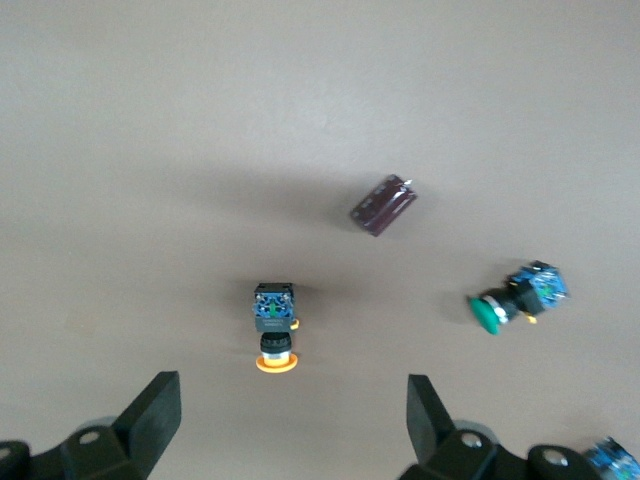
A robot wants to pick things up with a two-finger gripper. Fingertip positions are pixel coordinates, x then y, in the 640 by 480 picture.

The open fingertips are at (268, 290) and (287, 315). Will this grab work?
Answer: No

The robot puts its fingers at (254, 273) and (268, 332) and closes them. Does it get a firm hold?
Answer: Yes

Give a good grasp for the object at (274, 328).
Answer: [[245, 303], [307, 303]]

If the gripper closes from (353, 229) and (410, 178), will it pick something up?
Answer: Yes

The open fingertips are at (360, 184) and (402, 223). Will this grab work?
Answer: Yes

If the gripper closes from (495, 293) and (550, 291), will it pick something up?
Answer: No

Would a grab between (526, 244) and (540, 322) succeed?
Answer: Yes

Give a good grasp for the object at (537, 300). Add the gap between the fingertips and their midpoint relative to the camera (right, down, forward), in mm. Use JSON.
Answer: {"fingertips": [[501, 270], [527, 323]], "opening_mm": 61, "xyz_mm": [182, 53, 366]}

